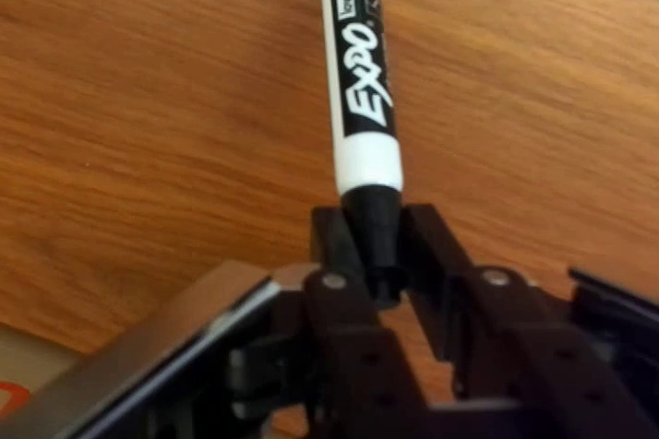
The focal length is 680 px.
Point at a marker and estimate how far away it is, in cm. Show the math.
Pixel: (365, 148)
Endpoints: (331, 115), (392, 108)
Apparent size = √((392 - 331)² + (115 - 108)²) = 61 px
Actual size ≈ 1.6 cm
Depth = focal length × actual size / apparent size = 680 × 1.6 / 61 = 17.8 cm
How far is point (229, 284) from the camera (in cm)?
12.4
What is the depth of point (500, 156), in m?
0.25
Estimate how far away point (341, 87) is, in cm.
17.7
